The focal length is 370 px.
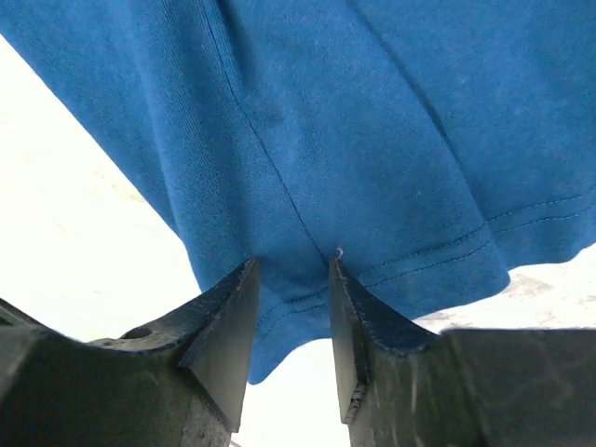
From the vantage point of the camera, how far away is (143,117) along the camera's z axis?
0.130 metres

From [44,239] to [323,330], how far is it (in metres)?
0.138

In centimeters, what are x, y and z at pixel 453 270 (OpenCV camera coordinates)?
(5.8, 1.9, 14.4)

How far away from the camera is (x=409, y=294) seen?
0.154m

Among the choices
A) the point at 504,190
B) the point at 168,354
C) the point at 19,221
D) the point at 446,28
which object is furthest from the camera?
the point at 19,221

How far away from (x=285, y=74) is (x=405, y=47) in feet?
0.122

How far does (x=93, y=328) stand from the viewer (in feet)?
0.659

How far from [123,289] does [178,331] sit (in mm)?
124

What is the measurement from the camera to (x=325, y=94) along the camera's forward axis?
0.386 feet

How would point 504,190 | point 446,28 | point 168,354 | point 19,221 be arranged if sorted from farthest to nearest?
point 19,221, point 504,190, point 446,28, point 168,354

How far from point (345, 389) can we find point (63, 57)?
134mm

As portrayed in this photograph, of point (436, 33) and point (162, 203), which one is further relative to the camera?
point (162, 203)

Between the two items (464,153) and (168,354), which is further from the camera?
(464,153)

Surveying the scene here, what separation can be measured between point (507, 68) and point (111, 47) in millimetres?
124

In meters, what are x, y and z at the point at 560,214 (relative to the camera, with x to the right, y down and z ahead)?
(0.091, -0.002, 0.130)

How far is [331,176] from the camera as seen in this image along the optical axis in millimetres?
132

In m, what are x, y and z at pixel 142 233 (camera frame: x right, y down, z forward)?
(-0.072, 0.005, 0.161)

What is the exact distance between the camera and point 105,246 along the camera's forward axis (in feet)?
0.550

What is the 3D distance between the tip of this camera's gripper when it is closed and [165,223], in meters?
0.058

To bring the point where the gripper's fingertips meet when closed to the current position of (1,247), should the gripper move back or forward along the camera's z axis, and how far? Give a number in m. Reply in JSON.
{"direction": "forward", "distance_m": 0.027}

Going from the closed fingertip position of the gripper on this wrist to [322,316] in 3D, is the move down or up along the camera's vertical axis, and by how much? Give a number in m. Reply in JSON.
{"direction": "down", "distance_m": 0.025}

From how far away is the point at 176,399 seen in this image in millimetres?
61

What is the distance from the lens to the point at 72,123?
13.7 cm

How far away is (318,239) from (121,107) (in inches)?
3.43

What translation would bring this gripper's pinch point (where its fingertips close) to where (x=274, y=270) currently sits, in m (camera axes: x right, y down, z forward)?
(-0.008, 0.002, 0.006)

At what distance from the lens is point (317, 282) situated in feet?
0.522

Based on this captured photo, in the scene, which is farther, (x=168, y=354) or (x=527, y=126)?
(x=527, y=126)
